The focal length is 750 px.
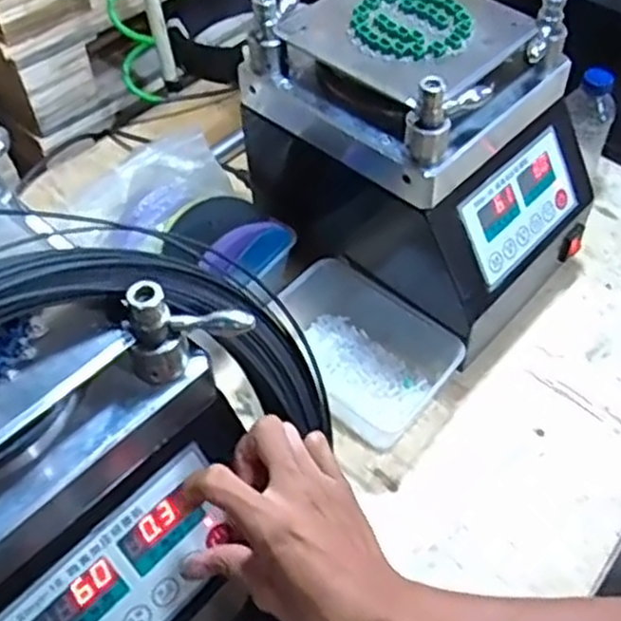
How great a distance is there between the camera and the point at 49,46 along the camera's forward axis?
97.0cm

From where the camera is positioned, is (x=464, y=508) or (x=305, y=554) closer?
(x=305, y=554)

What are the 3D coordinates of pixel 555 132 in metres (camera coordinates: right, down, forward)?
(0.233, -0.169, 0.687)

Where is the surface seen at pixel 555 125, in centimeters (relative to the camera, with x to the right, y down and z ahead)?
(23.2, -17.6, 68.6)

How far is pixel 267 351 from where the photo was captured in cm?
49.6

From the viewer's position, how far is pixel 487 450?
697mm

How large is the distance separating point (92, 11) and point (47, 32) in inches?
2.66

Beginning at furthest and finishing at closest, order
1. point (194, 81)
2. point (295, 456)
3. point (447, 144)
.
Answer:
1. point (194, 81)
2. point (447, 144)
3. point (295, 456)

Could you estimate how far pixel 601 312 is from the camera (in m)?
0.78

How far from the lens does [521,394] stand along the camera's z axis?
28.64 inches

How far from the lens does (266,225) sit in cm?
70.4

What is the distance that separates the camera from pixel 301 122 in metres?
0.65

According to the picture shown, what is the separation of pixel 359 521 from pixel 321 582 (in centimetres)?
5.3

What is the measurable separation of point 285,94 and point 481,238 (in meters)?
0.21

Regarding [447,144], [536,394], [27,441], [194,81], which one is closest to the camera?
[27,441]

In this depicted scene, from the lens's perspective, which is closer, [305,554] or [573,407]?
[305,554]

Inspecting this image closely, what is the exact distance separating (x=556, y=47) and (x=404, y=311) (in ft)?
0.91

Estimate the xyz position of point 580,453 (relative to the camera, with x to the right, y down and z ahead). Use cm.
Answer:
(25.2, 13.3, 68.8)

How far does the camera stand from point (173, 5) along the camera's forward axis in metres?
1.12

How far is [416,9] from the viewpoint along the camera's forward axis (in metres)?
0.65

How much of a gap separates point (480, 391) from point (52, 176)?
57.8cm

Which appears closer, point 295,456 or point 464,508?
point 295,456

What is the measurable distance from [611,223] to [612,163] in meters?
0.10
